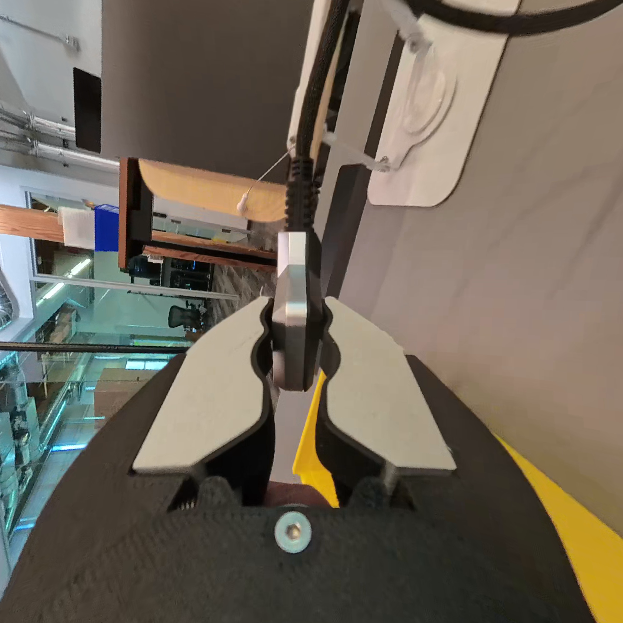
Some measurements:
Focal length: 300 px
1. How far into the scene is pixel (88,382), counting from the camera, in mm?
4469 mm
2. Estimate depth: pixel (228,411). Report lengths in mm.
72 mm
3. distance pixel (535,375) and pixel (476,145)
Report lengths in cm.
23 cm
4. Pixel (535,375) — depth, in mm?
250 mm
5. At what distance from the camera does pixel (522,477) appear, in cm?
6 cm
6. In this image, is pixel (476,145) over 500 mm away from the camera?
No
